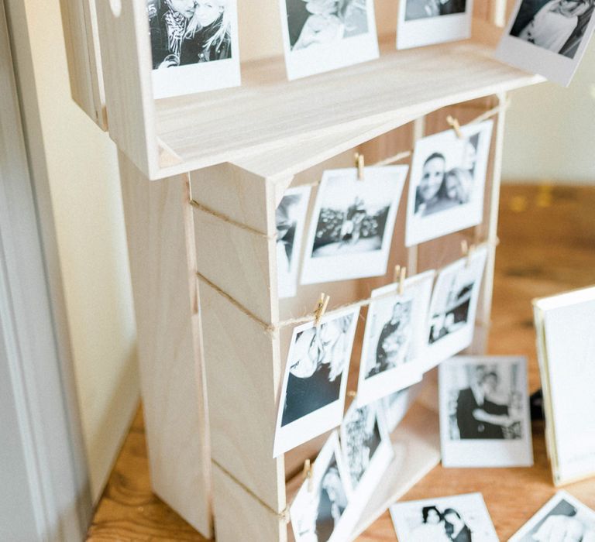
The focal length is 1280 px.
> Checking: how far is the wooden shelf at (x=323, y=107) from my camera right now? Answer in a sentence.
The camera is 1042 mm from the wooden shelf at (x=323, y=107).
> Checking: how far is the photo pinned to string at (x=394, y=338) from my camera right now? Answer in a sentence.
The camera is 1174 mm from the photo pinned to string at (x=394, y=338).
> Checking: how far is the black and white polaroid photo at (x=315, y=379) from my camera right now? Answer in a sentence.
The camera is 1063 mm from the black and white polaroid photo at (x=315, y=379).
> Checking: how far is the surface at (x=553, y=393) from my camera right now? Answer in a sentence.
The camera is 1210 mm from the surface at (x=553, y=393).
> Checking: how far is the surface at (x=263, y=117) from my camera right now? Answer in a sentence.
The camera is 1023 mm from the surface at (x=263, y=117).
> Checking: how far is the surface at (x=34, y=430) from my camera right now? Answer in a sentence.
The camera is 1097 mm from the surface at (x=34, y=430).
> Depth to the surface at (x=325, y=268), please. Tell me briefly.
1121 mm.
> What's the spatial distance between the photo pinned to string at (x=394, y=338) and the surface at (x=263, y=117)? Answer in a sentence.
I get 266 mm.
